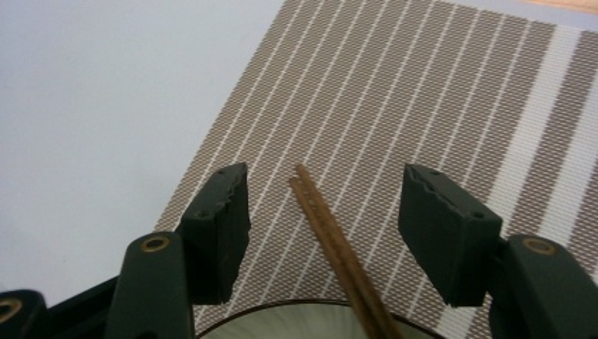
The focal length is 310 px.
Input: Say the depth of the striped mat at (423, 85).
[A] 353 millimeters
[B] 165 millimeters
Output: [B] 165 millimeters
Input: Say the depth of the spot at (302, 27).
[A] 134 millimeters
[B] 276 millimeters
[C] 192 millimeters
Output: [C] 192 millimeters
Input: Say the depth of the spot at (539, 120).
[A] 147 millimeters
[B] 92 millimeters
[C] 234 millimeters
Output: [A] 147 millimeters
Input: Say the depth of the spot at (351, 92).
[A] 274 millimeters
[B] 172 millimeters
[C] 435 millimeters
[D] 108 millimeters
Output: [B] 172 millimeters
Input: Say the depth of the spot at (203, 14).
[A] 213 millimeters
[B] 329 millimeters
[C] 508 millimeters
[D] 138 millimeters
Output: [A] 213 millimeters
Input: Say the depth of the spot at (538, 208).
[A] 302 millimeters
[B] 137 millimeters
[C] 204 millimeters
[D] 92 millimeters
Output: [B] 137 millimeters
